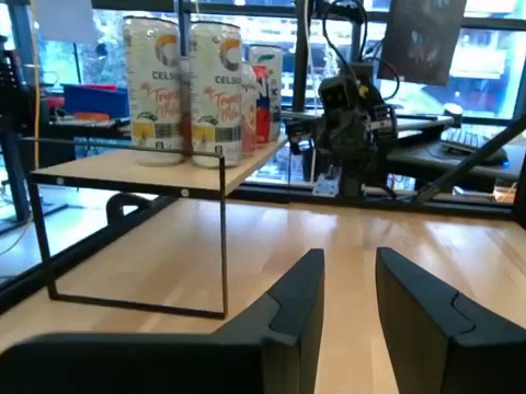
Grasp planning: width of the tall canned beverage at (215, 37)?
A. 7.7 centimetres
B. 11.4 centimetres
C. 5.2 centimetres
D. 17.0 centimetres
C
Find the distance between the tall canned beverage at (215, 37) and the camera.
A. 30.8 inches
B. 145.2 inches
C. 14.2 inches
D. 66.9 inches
C
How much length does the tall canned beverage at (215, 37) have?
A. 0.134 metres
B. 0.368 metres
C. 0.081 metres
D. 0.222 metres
A
